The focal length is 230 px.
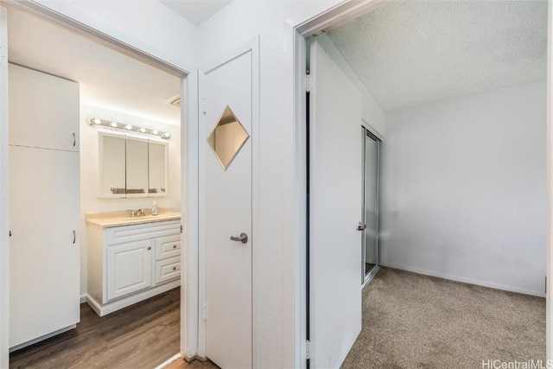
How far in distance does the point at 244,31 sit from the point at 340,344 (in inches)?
83.6

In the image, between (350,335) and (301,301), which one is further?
(350,335)

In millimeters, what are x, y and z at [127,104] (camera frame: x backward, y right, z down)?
(-2701, -1764, -951)

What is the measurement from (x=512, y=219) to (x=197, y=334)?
11.9 ft

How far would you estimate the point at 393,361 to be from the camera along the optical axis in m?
1.60

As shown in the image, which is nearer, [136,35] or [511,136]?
[136,35]

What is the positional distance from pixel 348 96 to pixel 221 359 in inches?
79.0

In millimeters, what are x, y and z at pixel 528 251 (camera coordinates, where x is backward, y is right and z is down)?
(-2635, 2908, 768)

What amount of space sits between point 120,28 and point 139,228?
6.37ft

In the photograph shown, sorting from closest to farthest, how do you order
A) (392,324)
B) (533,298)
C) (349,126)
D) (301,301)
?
(301,301), (349,126), (392,324), (533,298)

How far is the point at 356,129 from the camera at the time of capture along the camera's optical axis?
1781 mm

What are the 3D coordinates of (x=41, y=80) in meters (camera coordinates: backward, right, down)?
(-1.90, -1.95, -0.86)

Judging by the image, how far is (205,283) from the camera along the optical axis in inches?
63.7

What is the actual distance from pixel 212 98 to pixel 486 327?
2973mm

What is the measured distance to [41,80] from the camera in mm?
1893

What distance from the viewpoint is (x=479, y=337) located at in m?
1.87

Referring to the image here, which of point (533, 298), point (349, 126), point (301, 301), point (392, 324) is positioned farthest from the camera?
point (533, 298)

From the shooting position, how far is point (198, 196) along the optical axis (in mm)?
1654

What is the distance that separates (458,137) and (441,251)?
61.6 inches

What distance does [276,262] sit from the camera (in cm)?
125

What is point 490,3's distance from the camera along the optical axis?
4.92ft

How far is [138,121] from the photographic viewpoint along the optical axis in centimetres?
311

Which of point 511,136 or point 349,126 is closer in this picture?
point 349,126
